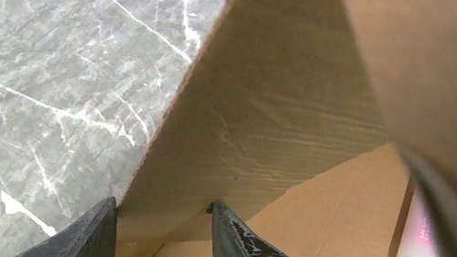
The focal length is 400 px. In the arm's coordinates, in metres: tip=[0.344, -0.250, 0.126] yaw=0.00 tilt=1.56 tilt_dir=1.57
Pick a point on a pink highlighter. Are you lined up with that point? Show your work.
Pink highlighter: pixel (418, 251)
Spot straight below the gripper: (165, 207)
Gap right in the image ≈ 0.160 m
Gap up in the image ≈ 0.034 m, after correcting for the viewing angle (in raw pixels, the point is below the landing spot)
Image right, in the arm's axes = (cos(yaw), sin(yaw)) = (cos(0.00), sin(0.00)) = (1.000, 0.000)
Image up, in the arm's axes = (-sin(yaw), cos(yaw)) = (0.000, 1.000)
Move = gap right × image right + gap up × image up = 0.160 × (1.000, 0.000) + 0.034 × (0.000, 1.000) = (0.160, 0.034) m
Target = tip + move = (0.344, -0.250) + (0.160, 0.034) = (0.504, -0.216) m
Length of the move = √(0.160² + 0.034²) = 0.164 m
Lined up (within 0.02 m)? 0.164 ≥ 0.02, so no
